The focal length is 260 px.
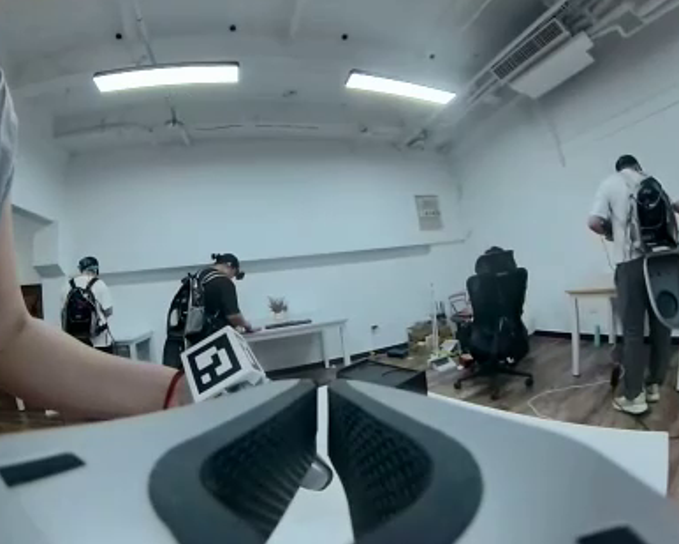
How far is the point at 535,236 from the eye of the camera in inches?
114.61

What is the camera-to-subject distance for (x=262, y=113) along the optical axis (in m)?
2.641

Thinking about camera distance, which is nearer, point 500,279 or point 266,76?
point 500,279

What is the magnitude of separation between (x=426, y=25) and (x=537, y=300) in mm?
3342

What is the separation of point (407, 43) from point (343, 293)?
2.917m

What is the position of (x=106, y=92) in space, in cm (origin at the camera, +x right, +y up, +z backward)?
(-236.6, 180.8, -176.8)

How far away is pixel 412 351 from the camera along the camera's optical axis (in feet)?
11.389

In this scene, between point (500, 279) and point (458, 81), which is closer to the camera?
point (500, 279)

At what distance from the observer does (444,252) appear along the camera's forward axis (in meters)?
3.890

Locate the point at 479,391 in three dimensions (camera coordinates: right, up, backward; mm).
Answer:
(1176, -1011, -2046)

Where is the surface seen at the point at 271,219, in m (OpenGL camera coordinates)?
(-0.806, 0.628, -3.056)

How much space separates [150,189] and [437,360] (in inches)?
150.42

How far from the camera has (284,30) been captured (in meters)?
1.789

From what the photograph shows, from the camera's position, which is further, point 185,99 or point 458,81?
point 458,81

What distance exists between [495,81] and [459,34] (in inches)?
28.35

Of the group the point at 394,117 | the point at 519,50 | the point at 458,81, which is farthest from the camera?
the point at 394,117

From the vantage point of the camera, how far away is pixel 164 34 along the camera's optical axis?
4.829 ft

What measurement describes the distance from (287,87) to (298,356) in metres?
3.124

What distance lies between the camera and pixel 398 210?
362.9 cm

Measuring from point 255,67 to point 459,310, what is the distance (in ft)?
12.437

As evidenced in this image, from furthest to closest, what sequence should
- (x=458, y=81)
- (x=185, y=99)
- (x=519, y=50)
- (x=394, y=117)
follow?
(x=394, y=117) → (x=458, y=81) → (x=185, y=99) → (x=519, y=50)

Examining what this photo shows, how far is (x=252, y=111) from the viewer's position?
102.25 inches

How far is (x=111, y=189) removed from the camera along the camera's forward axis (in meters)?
2.424
